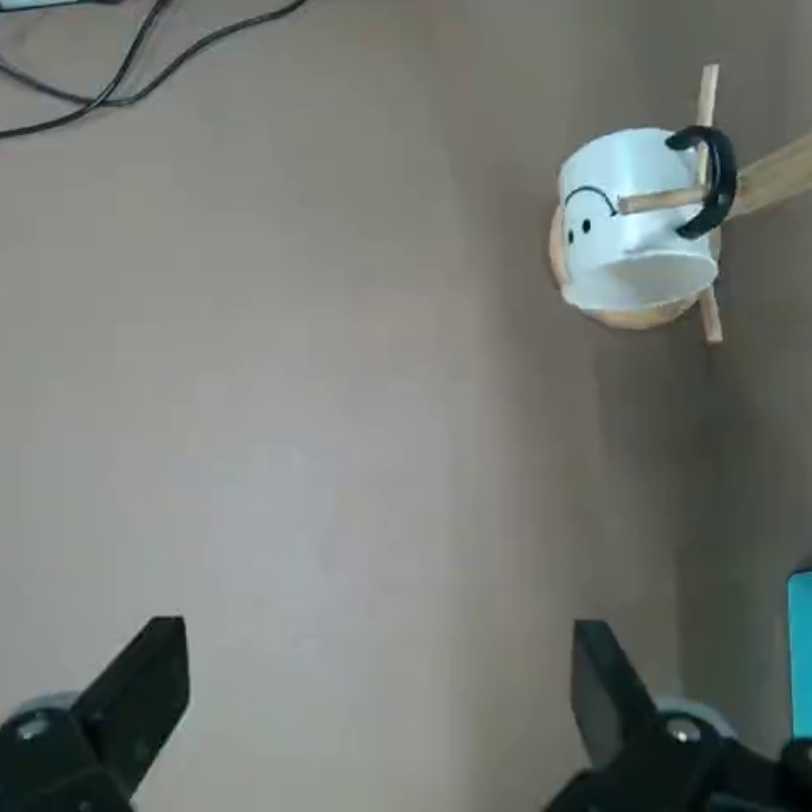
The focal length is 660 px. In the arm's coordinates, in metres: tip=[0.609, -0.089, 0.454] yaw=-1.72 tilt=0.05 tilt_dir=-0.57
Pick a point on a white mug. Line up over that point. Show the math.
White mug: pixel (628, 261)
Going straight down, the gripper lands at: (408, 430)
Gap right in the image: about 0.131 m
Gap up in the image: about 0.122 m
Image right, in the arm's axes = (cos(yaw), sin(yaw)) = (cos(-1.72), sin(-1.72)) = (-0.149, -0.989)
Image up, in the arm's axes = (-sin(yaw), cos(yaw)) = (0.989, -0.149)
Move = gap right * image right + gap up * image up = 0.131 * (-0.149, -0.989) + 0.122 * (0.989, -0.149) = (0.101, -0.148) m
New position = tip + move = (0.609, -0.089) + (0.101, -0.148) = (0.710, -0.237) m
Distance to move = sqrt(0.101^2 + (-0.148)^2) = 0.179 m
Lined up already (within 0.02 m)? 0.179 >= 0.02, so no
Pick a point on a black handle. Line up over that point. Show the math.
Black handle: pixel (718, 202)
Going straight down, the gripper lands at: (408, 430)
Gap right in the image: about 0.173 m
Gap up in the image: about 0.150 m
Image right, in the arm's axes = (cos(yaw), sin(yaw)) = (cos(-1.72), sin(-1.72)) = (-0.149, -0.989)
Image up, in the arm's axes = (-sin(yaw), cos(yaw)) = (0.989, -0.149)
Move = gap right * image right + gap up * image up = 0.173 * (-0.149, -0.989) + 0.150 * (0.989, -0.149) = (0.123, -0.193) m
New position = tip + move = (0.609, -0.089) + (0.123, -0.193) = (0.732, -0.282) m
Distance to move = sqrt(0.123^2 + (-0.193)^2) = 0.229 m
Lined up already (within 0.02 m)? 0.229 >= 0.02, so no
